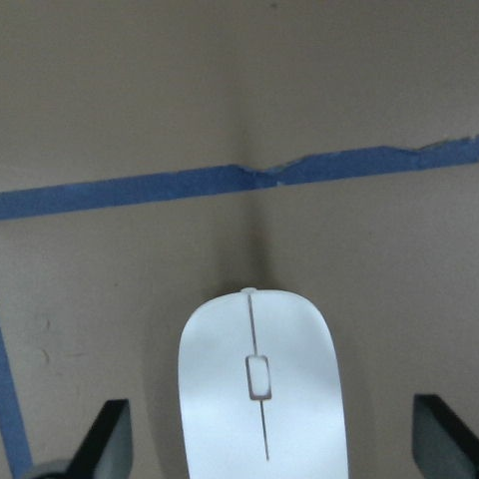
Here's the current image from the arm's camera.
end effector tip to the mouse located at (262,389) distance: 0.6 cm
